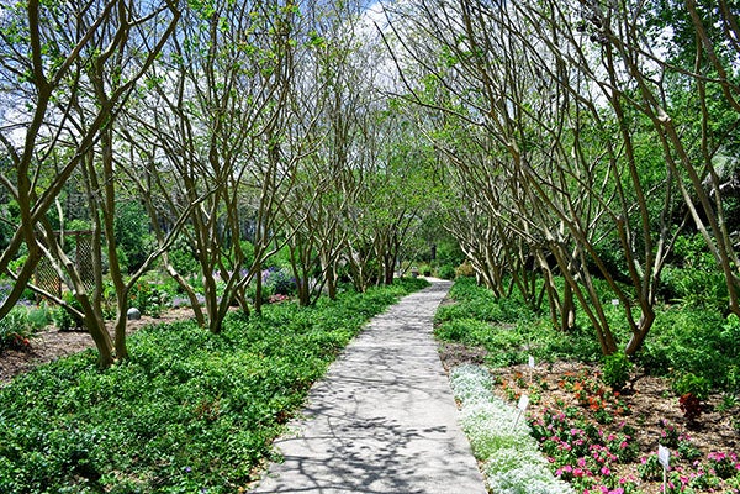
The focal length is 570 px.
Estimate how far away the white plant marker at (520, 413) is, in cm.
462.7
